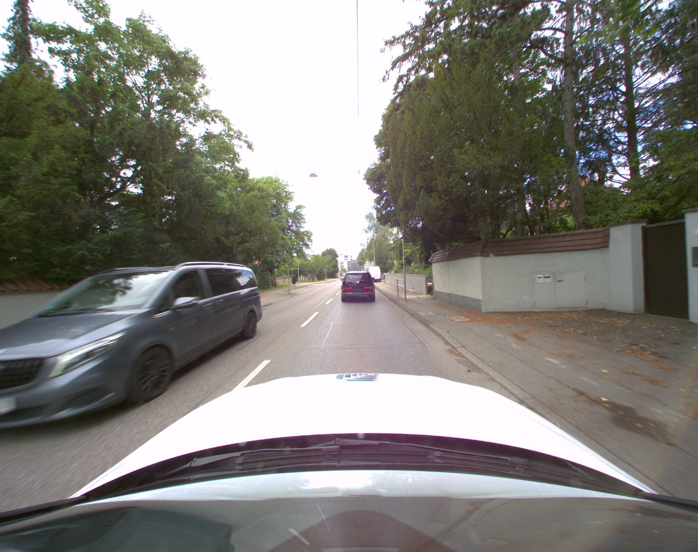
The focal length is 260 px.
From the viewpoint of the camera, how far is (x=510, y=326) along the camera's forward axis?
6.01 metres

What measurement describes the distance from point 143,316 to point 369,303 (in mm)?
9793

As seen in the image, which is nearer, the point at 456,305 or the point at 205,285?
the point at 205,285

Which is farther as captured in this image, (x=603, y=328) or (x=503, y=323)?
(x=503, y=323)

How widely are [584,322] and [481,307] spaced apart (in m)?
2.59

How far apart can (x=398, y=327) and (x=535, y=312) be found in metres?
3.89

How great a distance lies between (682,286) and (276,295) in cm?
2073

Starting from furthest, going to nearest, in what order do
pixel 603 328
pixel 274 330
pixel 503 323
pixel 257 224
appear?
pixel 257 224
pixel 274 330
pixel 503 323
pixel 603 328

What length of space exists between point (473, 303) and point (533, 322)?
273 cm

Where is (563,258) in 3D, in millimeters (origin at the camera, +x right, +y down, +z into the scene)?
(5979, -449, 7440)

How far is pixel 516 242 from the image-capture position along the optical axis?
25.9ft

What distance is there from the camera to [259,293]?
7.41 metres

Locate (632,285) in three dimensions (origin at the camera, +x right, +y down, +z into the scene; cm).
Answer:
(691, 27, 647)

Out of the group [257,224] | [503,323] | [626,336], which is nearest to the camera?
[626,336]

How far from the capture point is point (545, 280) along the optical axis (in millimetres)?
7619

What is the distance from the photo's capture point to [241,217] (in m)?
20.9

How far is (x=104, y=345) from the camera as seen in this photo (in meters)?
3.53

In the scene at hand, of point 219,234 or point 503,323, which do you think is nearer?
point 503,323

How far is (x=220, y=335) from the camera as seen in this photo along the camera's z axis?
5.19m

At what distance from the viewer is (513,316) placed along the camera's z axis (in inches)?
275

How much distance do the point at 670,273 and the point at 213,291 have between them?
9.79 m

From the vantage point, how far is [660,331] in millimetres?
4862

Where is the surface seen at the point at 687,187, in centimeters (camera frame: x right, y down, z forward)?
(1069, -274, 838)
